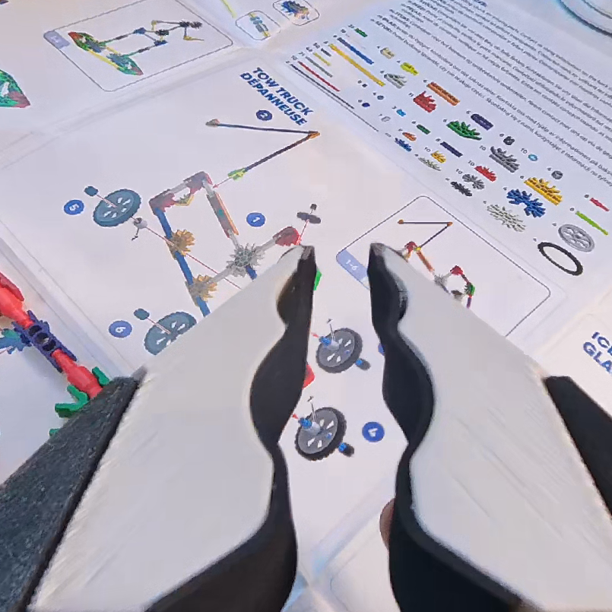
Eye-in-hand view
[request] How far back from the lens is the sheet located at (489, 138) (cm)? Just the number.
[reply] 27.6
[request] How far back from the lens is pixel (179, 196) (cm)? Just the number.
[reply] 23.6
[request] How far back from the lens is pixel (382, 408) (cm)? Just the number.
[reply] 19.2
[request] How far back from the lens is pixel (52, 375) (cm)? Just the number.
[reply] 19.0
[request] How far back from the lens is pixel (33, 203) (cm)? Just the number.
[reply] 22.9
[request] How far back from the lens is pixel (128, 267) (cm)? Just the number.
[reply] 21.6
